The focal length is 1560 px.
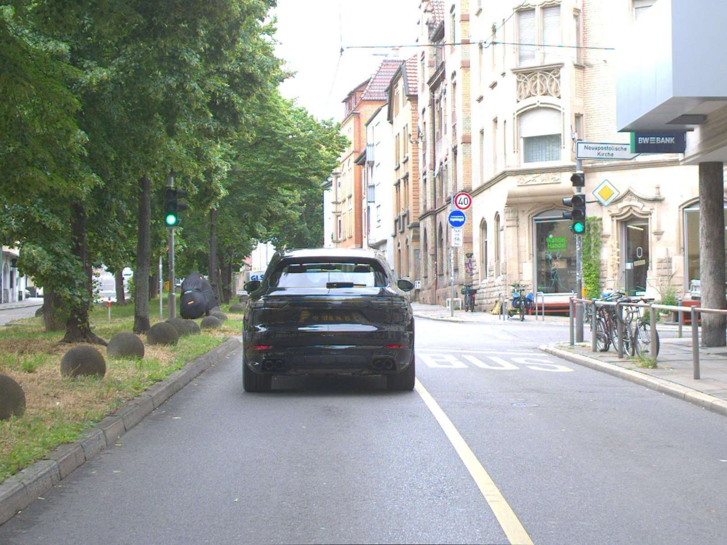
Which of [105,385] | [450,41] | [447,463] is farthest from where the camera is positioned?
[450,41]

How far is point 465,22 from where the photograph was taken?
68.9 metres

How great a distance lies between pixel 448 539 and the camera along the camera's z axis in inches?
327

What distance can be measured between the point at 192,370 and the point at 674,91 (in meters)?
8.97

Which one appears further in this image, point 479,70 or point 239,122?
point 479,70

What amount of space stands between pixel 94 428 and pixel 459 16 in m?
59.4

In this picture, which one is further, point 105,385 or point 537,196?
point 537,196

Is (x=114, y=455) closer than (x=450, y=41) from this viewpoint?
Yes

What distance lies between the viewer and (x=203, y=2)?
15.3 m

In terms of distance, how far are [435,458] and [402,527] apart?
319 centimetres

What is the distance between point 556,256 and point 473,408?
38.6m

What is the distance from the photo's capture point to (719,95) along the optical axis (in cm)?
2291

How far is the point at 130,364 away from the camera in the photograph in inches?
738

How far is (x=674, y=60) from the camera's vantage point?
2368cm

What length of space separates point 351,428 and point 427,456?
7.26ft

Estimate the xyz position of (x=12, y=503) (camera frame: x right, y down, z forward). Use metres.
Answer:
(-1.99, 1.30, 8.84)

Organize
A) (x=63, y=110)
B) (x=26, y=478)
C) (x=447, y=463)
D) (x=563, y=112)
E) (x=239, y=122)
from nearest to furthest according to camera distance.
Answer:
(x=26, y=478) → (x=447, y=463) → (x=63, y=110) → (x=239, y=122) → (x=563, y=112)

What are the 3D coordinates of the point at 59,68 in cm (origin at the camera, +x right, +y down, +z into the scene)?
(-338, -225, 1733)

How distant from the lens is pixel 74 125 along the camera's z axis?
17.0 metres

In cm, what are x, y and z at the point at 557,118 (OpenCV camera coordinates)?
(654, -518, 5241)

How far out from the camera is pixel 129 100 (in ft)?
69.9

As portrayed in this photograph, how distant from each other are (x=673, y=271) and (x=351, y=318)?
35054 millimetres

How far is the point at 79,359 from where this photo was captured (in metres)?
19.8
